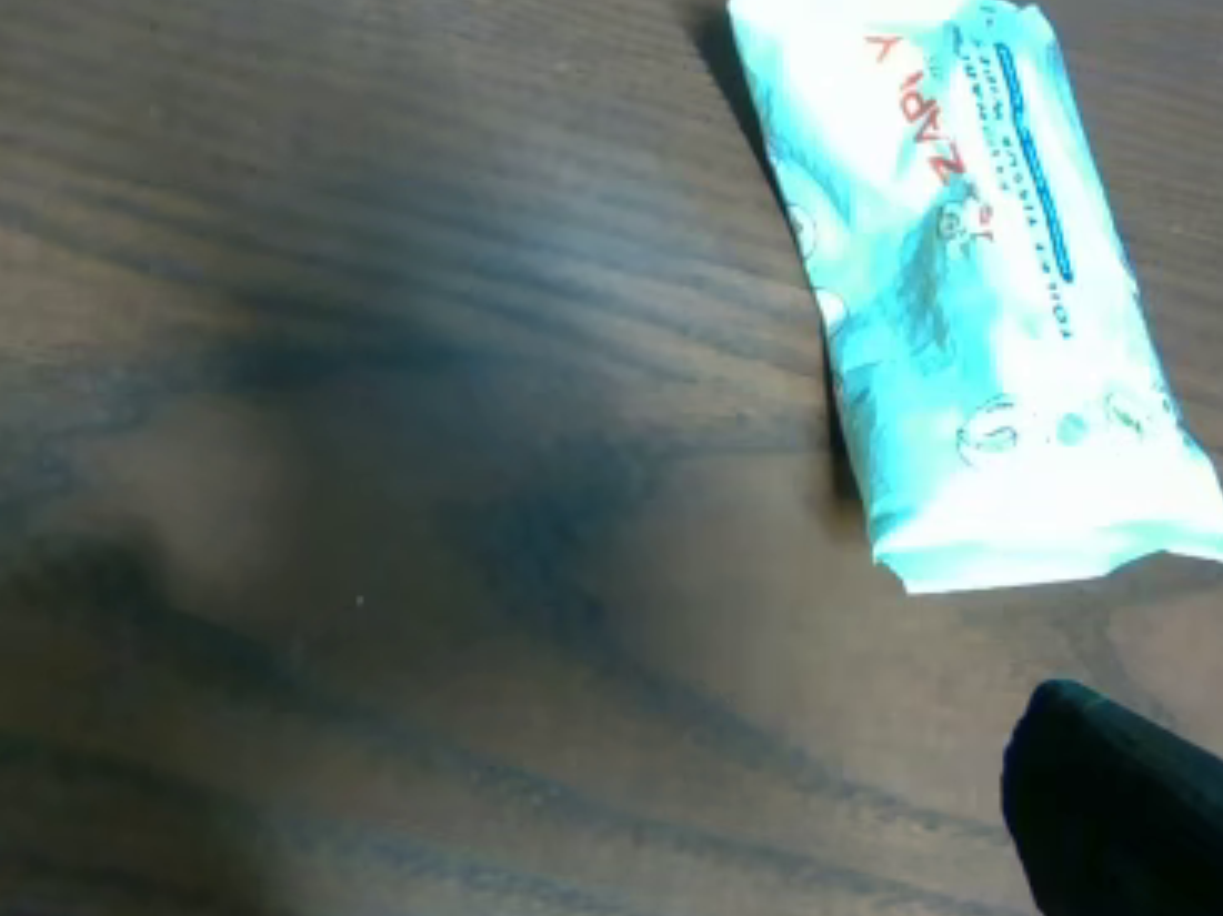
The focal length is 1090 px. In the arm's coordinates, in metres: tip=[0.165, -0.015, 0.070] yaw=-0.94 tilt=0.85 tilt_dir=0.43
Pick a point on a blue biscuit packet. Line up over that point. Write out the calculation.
Blue biscuit packet: pixel (1038, 474)
Spot straight below the gripper: (348, 752)
Offset right in the picture ≈ 0.110 m
Offset up in the picture ≈ 0.044 m
Picture right, in the arm's axes = (cos(yaw), sin(yaw)) = (cos(-0.94), sin(-0.94)) = (0.590, -0.808)
Picture up, in the arm's axes = (-sin(yaw), cos(yaw)) = (0.808, 0.590)
Move = offset right · picture right + offset up · picture up = 0.110 · (0.590, -0.808) + 0.044 · (0.808, 0.590) = (0.100, -0.063) m
Target = tip + move = (0.165, -0.015) + (0.100, -0.063) = (0.265, -0.078) m
Distance to move = √(0.100² + (-0.063)²) = 0.118 m
Lined up already (within 0.02 m)? 0.118 ≥ 0.02, so no
